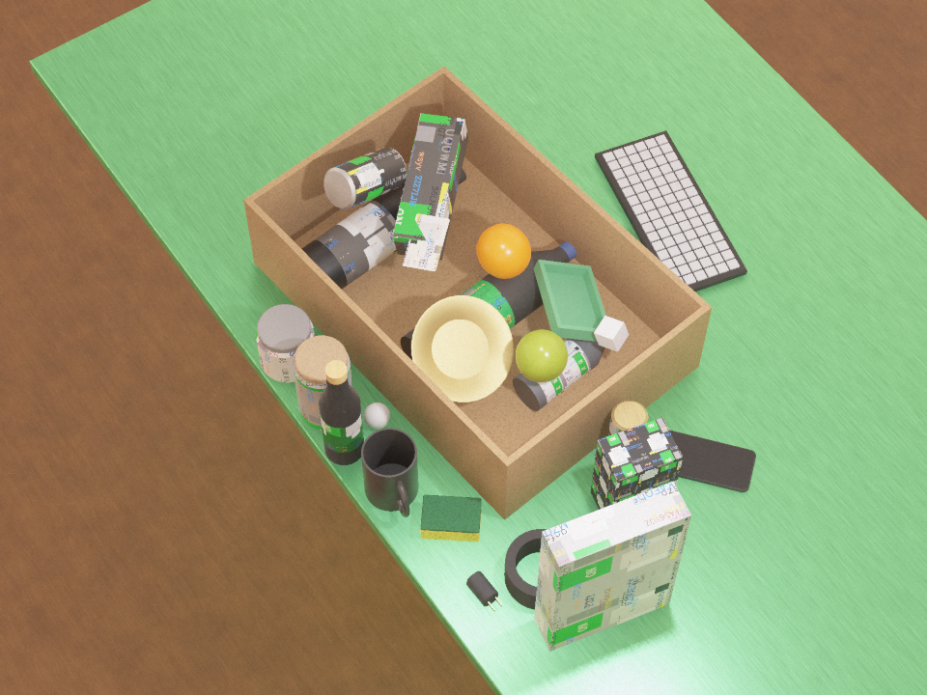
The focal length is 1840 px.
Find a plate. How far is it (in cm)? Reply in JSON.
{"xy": [463, 347], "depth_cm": 275.2}
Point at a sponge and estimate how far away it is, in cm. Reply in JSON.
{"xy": [451, 517], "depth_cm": 265.6}
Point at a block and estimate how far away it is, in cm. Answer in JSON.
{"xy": [611, 333], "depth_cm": 270.3}
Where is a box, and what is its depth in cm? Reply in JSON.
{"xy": [634, 462], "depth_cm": 255.9}
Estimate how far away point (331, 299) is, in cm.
272.8
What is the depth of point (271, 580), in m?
3.621
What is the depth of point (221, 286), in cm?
290.4
